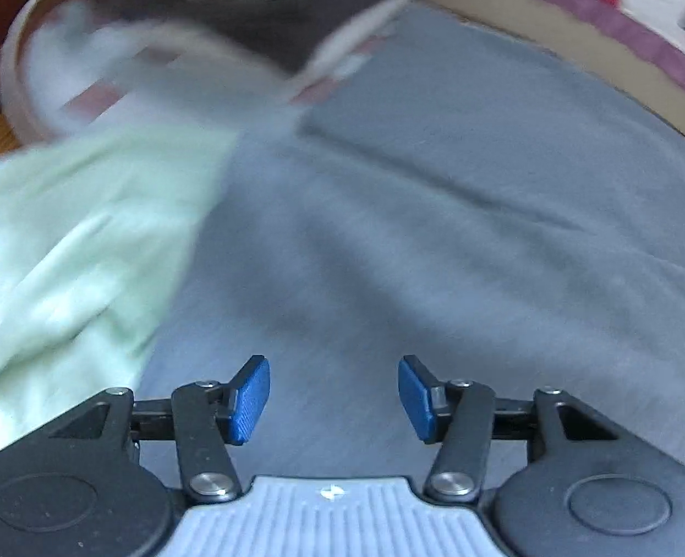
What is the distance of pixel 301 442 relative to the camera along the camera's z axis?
7.77 inches

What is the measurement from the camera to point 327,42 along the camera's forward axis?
1.138ft

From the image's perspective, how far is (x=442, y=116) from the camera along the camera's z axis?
361 mm

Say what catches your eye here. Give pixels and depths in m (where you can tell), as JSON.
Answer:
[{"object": "grey garment", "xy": [435, 260]}, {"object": "crumpled pale green garment", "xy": [50, 260], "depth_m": 0.211}]

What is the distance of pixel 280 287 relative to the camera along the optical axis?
0.24 m

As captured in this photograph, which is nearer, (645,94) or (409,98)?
(409,98)

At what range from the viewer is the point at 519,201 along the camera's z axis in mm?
312

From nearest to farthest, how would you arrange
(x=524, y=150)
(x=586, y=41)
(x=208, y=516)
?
(x=208, y=516), (x=524, y=150), (x=586, y=41)

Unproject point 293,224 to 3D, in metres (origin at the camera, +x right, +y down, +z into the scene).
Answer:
(-0.031, -0.034, 0.256)

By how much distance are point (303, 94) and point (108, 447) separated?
0.37 meters

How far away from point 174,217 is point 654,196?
0.46m

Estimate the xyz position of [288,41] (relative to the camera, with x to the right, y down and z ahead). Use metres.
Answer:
(-0.049, -0.219, 0.331)

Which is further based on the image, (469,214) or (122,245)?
(469,214)

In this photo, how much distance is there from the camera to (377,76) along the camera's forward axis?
1.280 feet

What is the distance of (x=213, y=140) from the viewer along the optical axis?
0.936 feet

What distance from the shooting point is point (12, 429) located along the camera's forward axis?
7.26 inches

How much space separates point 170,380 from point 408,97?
328mm

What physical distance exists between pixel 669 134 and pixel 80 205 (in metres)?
0.69
